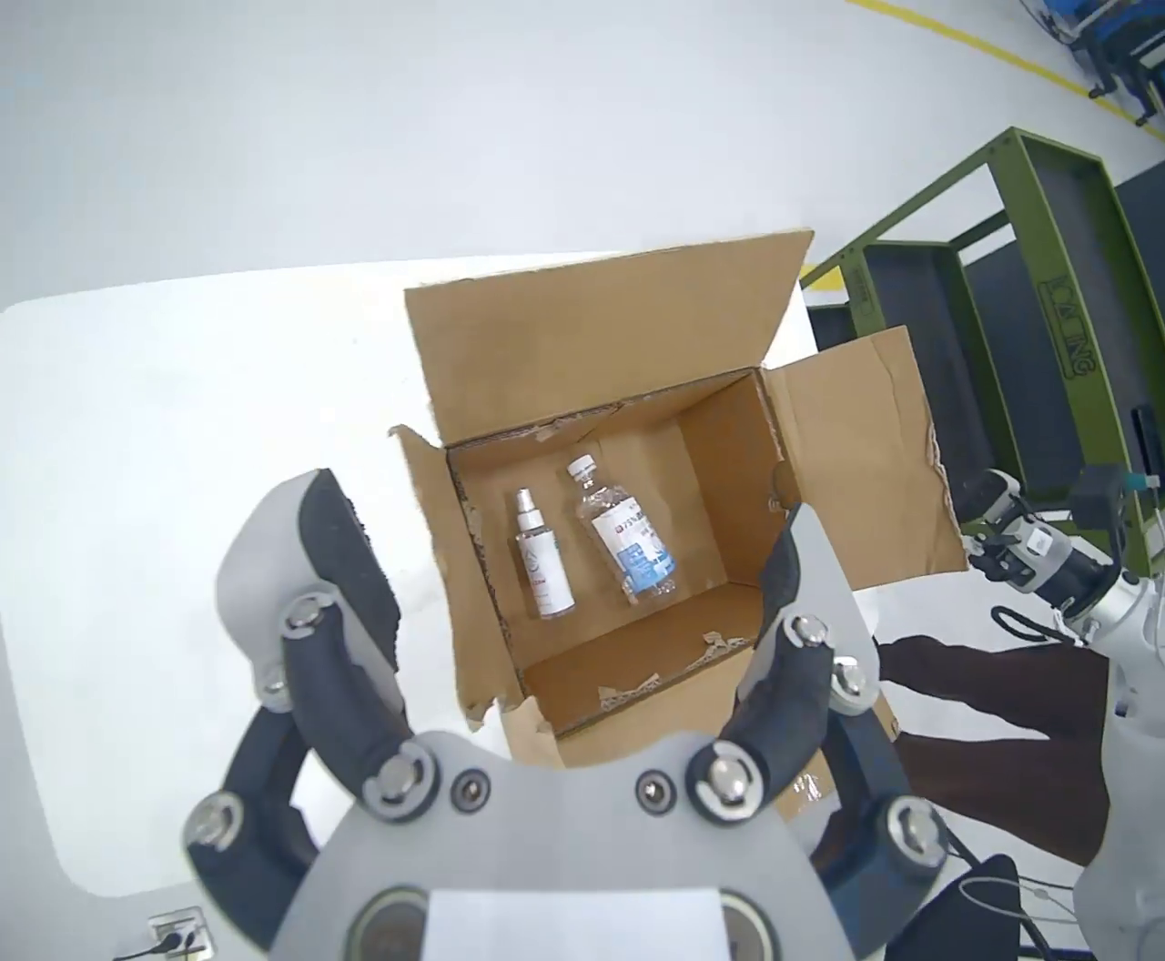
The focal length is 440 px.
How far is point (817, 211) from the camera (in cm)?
153.6
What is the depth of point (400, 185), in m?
1.12
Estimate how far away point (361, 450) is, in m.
0.46
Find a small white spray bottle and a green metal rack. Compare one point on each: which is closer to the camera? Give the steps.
Small white spray bottle: at (542, 571), depth ≈ 45.3 cm
Green metal rack: at (1002, 272), depth ≈ 103.1 cm
Compare the depths: 45.3 < 103.1
Answer: small white spray bottle
